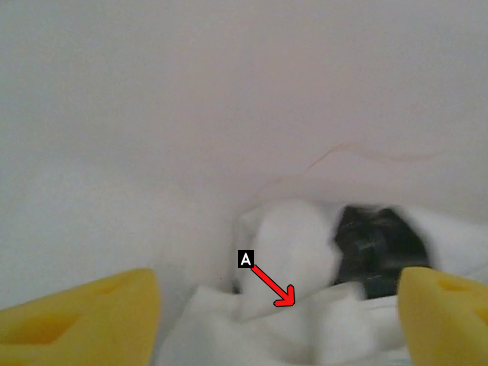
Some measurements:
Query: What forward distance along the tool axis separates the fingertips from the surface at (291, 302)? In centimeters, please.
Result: 5.9
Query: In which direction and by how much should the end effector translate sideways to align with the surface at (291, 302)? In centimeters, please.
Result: 0.7 to the right
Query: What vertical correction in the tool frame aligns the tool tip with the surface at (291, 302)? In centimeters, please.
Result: 7.0 down
